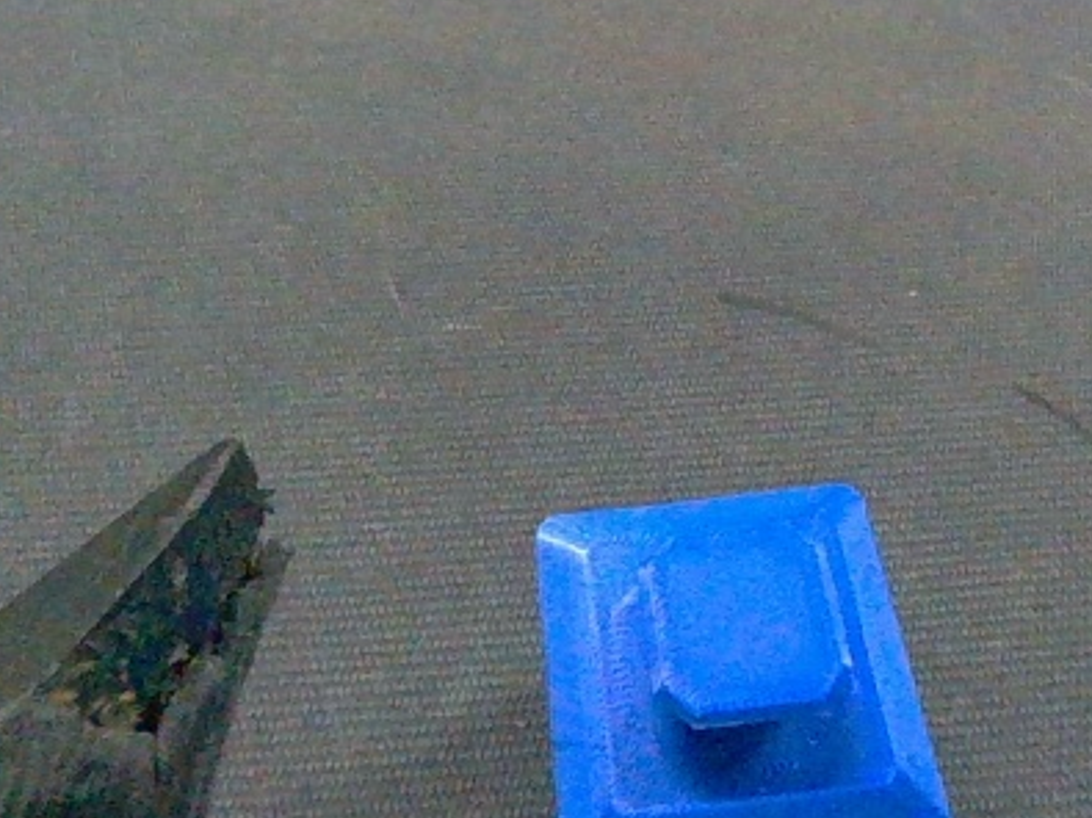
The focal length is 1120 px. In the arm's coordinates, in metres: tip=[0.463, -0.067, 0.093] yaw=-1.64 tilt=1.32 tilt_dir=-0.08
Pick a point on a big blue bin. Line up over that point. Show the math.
Big blue bin: at (736, 711)
Where the gripper would land: (726, 658)
Error right in the picture ≈ 0.000 m
Error up in the picture ≈ -0.005 m
Picture right, in the arm's axes = (cos(yaw), sin(yaw)) = (cos(-1.64), sin(-1.64)) = (-0.069, -0.998)
Picture up, in the arm's axes = (-sin(yaw), cos(yaw)) = (0.998, -0.069)
Move = error right · picture right + error up · picture up = 0.000 · (-0.069, -0.998) + (-0.005) · (0.998, -0.069) = (-0.005, 0.000) m
New position = tip + move = (0.463, -0.067) + (-0.005, 0.000) = (0.458, -0.067) m
Distance to move = √((-0.005)² + 0.000²) = 0.005 m
Lined up to begin with (within 0.02 m)? 0.005 < 0.02, so yes
